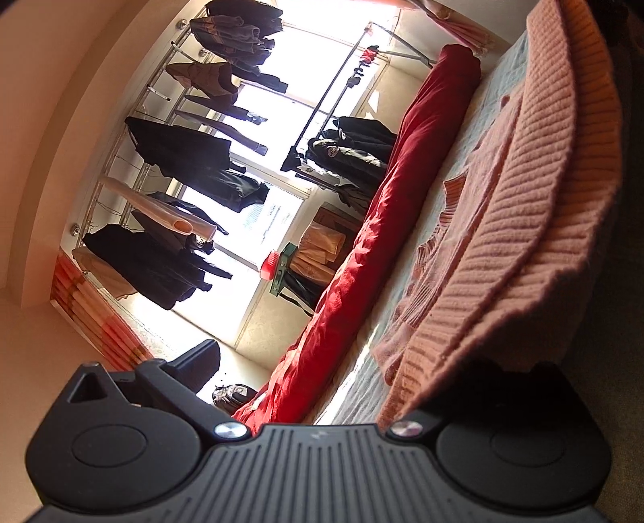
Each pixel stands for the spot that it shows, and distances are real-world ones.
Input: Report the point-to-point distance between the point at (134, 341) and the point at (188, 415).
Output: 6.3ft
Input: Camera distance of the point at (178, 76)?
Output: 5.0ft
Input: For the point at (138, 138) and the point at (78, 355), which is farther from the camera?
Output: the point at (138, 138)
